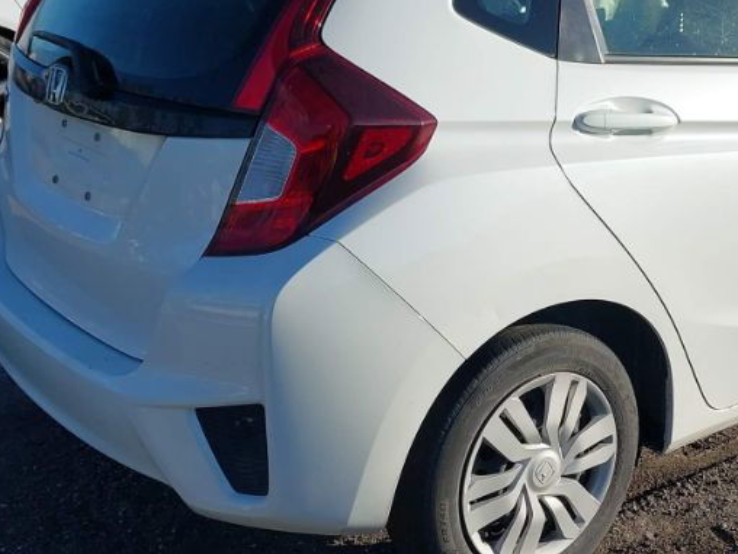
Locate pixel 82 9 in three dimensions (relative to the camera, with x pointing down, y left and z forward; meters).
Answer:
(-0.69, 0.73, 3.43)

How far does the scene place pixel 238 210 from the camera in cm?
280

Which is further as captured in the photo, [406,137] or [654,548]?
[654,548]

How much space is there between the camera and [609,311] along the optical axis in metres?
3.21

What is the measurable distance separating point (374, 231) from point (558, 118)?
0.56 metres

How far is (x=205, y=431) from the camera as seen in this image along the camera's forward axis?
289 cm

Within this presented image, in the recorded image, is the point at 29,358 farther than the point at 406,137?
Yes

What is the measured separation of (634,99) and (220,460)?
4.24ft

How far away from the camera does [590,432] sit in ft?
10.5

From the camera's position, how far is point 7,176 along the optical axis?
11.9 ft

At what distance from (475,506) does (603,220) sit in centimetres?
74

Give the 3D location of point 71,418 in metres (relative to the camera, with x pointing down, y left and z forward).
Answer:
(0.34, 0.71, 3.25)

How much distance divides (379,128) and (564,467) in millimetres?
998

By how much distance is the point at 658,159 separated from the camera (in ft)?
10.3

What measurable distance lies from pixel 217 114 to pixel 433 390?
2.51ft

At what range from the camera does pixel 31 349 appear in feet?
10.9

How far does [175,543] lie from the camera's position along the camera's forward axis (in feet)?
11.7

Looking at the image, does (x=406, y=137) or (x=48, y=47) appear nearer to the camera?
(x=406, y=137)

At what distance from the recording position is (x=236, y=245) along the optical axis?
2802 mm

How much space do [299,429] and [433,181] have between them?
0.60 meters

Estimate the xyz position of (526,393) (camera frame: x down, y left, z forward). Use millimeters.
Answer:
(277, -376, 3070)
